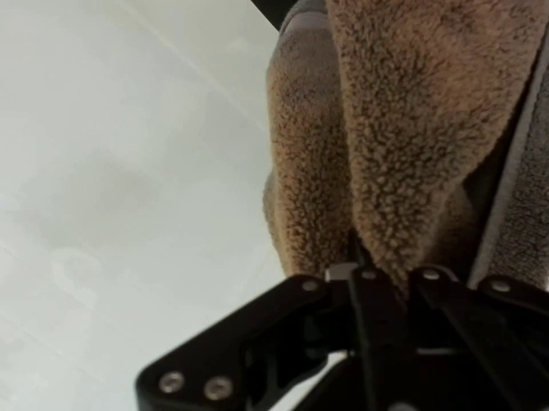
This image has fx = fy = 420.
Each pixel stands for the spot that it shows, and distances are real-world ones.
The distance of pixel <86, 189> from pixel <55, 275> is about 207 millimetres.
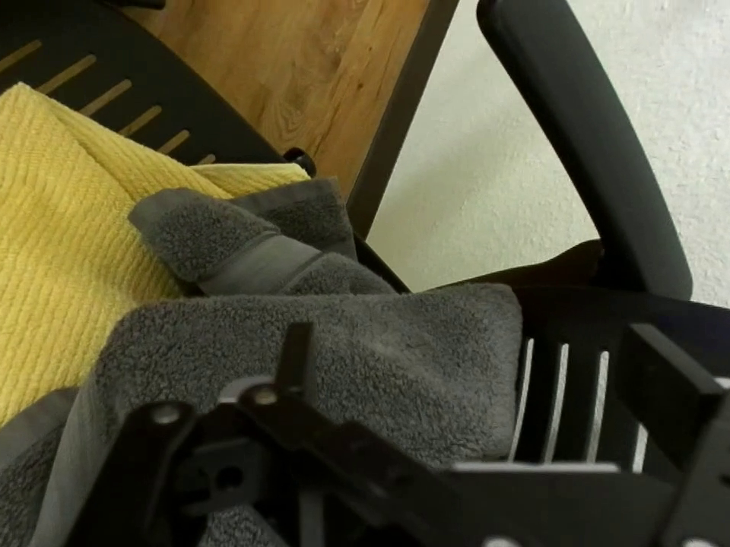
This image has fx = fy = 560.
The distance of pixel <21, 198> from the armrest at <585, 144> is about 314 millimetres.
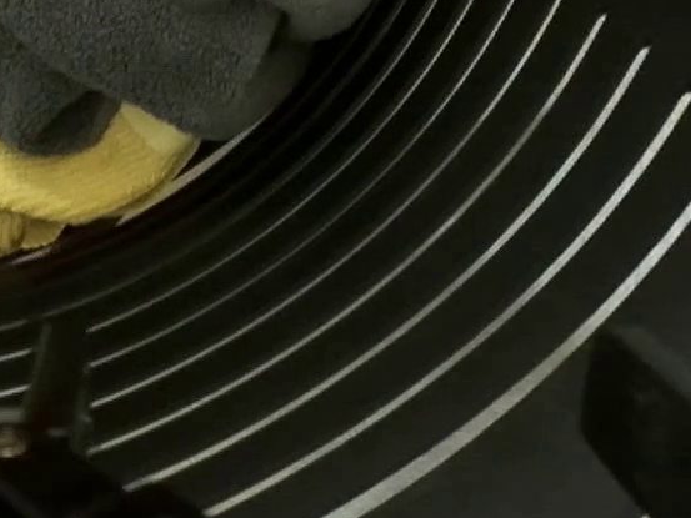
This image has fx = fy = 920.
The distance of pixel <1, 11> from pixel <58, 187> is about 110 millimetres.
